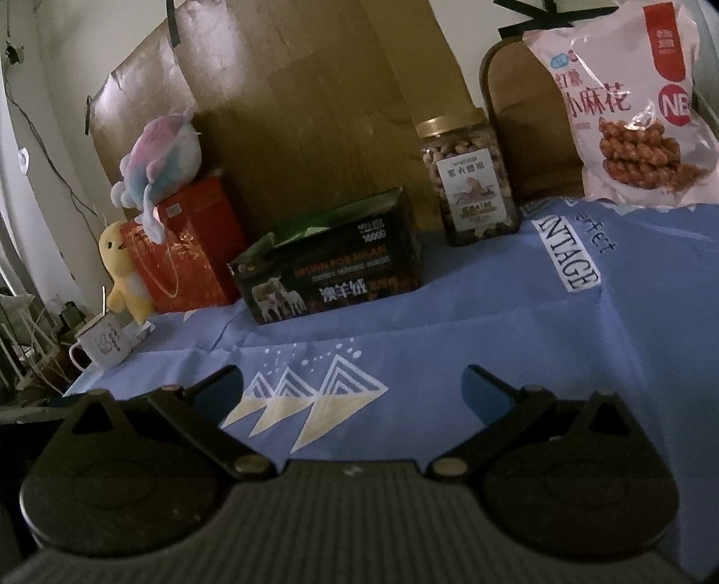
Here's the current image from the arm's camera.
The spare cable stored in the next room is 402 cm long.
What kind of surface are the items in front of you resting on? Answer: They are on a surface covered with a blue patterned cloth.
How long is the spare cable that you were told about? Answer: 402 cm long
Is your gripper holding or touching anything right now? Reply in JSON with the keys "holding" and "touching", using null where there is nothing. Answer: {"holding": null, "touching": null}
I'd like to know how much farther the spot at (260, 179) is than the jar seen at (467, 179) from where the camera is. Answer: 0.180 m.
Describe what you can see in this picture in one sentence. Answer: Beyond the open black gripper, a mug, a yellow plush toy, a red box with a pastel plush on it, a dark box with sheep pictured on it, a gold-lidded jar and a bag of snacks are arranged on a blue cloth.
how far is it the spot at (459, 90) to the jar seen at (467, 179) Answer: 0.148 m.
